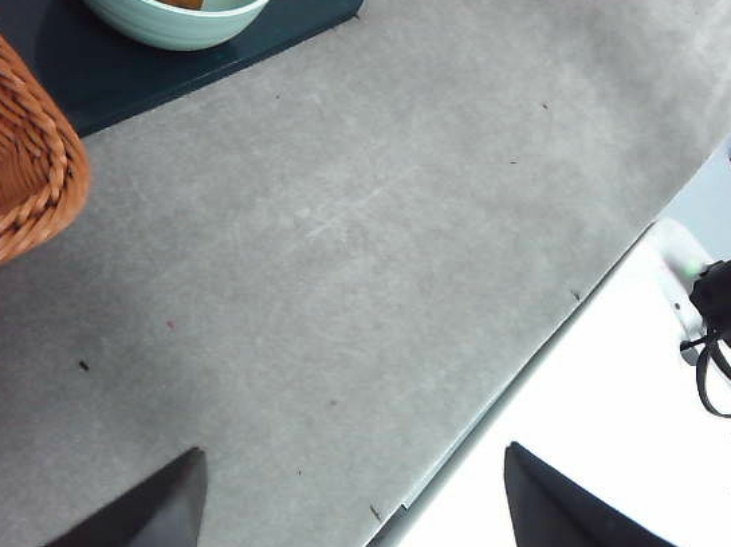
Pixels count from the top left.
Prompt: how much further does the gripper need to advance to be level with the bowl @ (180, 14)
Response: Still 23.4 centimeters.

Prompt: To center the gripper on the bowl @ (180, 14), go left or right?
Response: Looks like left.

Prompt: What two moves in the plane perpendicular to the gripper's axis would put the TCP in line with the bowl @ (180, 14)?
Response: It's 8.9 centimeters left and 10.5 centimeters up in the gripper's frame.

